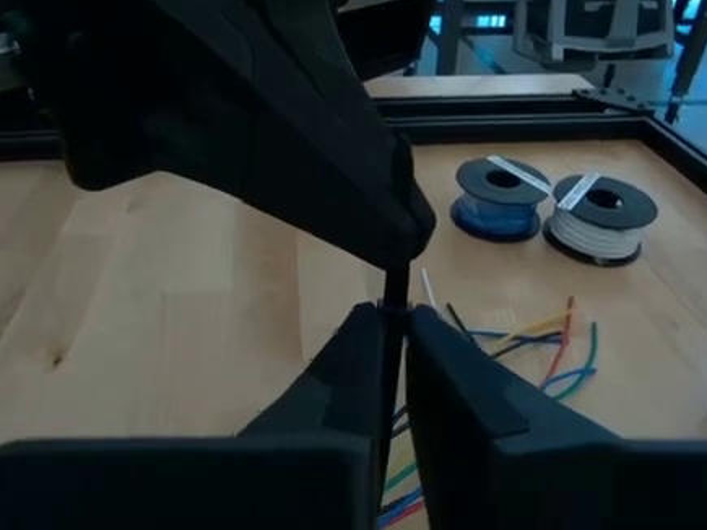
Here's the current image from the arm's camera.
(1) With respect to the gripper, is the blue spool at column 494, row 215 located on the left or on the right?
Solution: Right.
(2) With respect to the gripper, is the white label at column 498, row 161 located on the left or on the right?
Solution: Right.
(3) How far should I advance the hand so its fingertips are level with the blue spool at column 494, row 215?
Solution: Roughly 26.1 cm.
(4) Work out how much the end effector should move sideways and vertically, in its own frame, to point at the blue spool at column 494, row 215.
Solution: Right 9.7 cm and down 6.1 cm.
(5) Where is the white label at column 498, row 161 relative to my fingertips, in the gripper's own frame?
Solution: Right 10.7 cm, down 3.0 cm and forward 30.1 cm.
